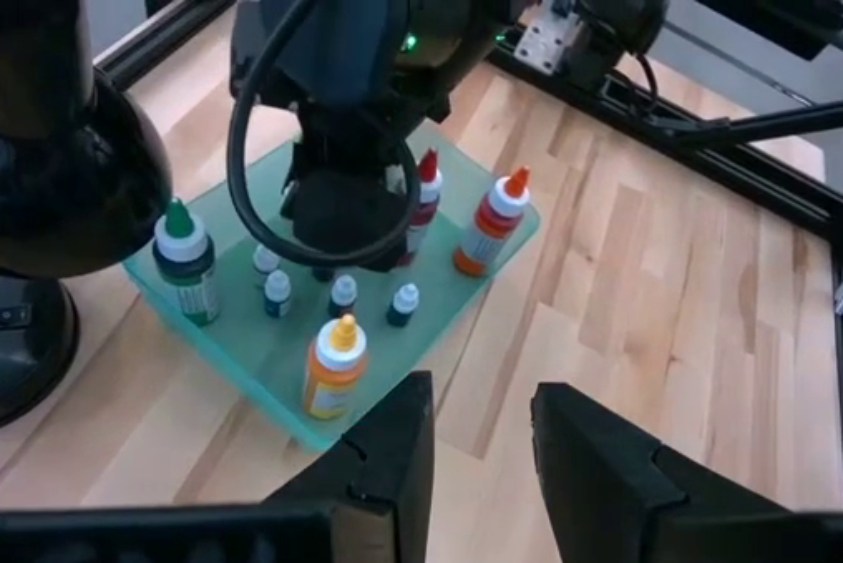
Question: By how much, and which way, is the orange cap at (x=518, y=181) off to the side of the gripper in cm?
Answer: right: 4.4 cm

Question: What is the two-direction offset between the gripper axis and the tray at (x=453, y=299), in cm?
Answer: left: 0.1 cm, down: 9.6 cm

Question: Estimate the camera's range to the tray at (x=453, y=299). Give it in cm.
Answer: 45.3 cm

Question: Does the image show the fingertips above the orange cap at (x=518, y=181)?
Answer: no

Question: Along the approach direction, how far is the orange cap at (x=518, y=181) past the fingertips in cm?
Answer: 29.6 cm

